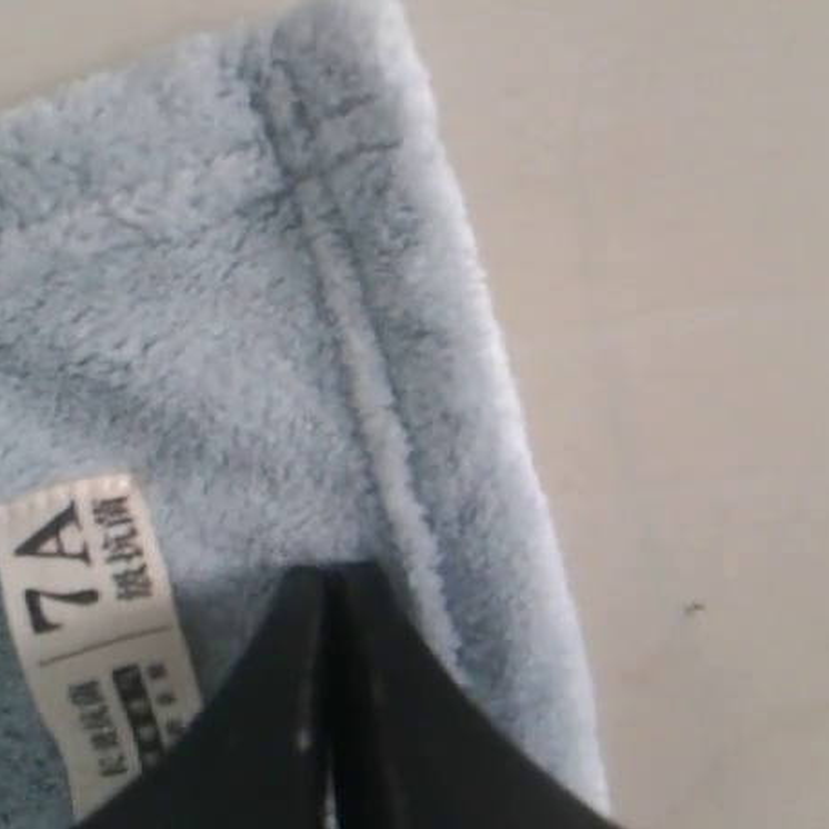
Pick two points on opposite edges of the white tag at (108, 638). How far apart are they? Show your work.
Actual span ≈ 2.0 cm
Edge pixels: (22, 666), (176, 616)
Span in the image = √((176 − 22)² + (666 − 616)²) = 162 px
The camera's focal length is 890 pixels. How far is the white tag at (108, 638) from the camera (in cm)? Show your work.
Depth = focal length × actual span ÷ span in the image = 890 × 2.0 ÷ 162 = 11.0 cm
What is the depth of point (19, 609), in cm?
11.3
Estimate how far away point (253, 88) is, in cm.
11.0
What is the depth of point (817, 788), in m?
0.112
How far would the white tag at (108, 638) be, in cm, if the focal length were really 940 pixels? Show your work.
Depth = focal length × actual span ÷ span in the image = 940 × 2.0 ÷ 162 = 11.6 cm
